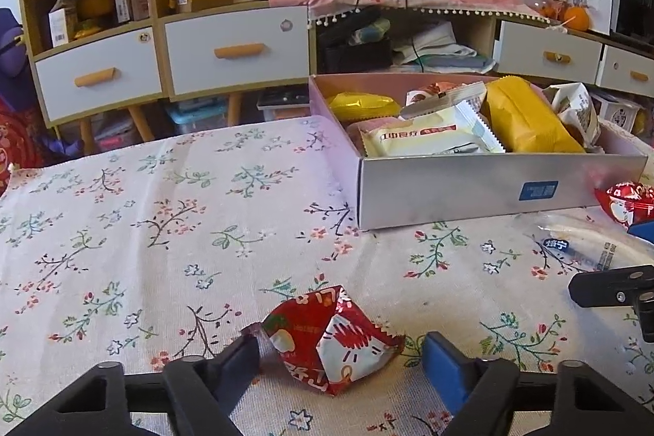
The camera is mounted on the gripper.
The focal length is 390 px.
What's the minimum gripper opening that fits around the red foil snack packet at (326, 341) (meters)?
0.04

For this photo, is the large plain yellow packet at (523, 123) or the red foil snack packet at (326, 341) closer to the camera?
red foil snack packet

